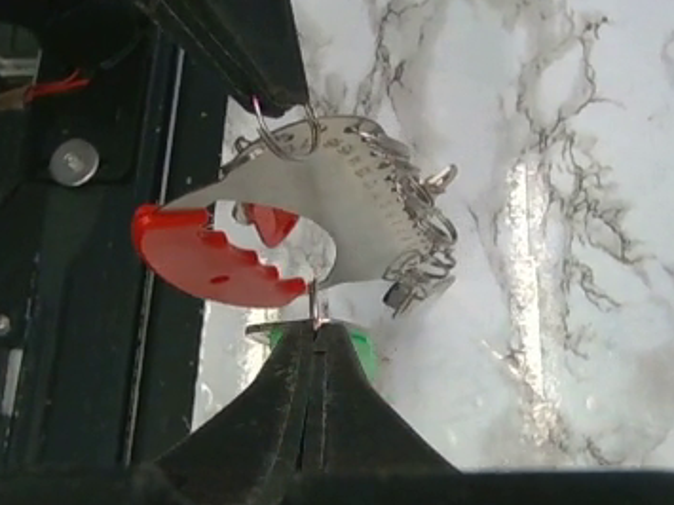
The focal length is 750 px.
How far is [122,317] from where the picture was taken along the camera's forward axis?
16.29 inches

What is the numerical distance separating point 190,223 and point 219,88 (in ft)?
0.86

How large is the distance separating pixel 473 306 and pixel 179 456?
1.037 feet

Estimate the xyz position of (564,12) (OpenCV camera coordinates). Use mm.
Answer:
(134, -141, 433)

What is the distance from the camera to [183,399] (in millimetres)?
396

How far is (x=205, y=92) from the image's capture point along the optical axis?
45.5 centimetres

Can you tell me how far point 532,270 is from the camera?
390 millimetres

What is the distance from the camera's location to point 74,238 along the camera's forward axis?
0.43 m

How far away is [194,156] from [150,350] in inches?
4.57

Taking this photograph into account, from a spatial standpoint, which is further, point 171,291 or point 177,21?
point 171,291

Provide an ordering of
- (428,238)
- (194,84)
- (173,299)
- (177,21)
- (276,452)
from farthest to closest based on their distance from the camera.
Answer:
(194,84), (173,299), (428,238), (177,21), (276,452)

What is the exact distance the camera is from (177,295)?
16.34 inches

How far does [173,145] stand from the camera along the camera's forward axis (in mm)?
446

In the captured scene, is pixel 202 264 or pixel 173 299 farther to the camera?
pixel 173 299

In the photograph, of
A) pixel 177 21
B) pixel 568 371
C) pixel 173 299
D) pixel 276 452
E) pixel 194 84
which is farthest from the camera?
pixel 194 84

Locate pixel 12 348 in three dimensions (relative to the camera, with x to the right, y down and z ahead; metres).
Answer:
(-0.179, 0.053, 0.413)

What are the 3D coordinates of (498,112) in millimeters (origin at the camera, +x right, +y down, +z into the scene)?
(91, -79, 420)

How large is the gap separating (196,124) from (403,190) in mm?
267

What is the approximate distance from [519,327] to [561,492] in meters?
0.36

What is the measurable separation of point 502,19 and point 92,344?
0.30m

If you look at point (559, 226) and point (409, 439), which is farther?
point (559, 226)

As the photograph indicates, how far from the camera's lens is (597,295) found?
1.251ft

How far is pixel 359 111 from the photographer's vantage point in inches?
16.99
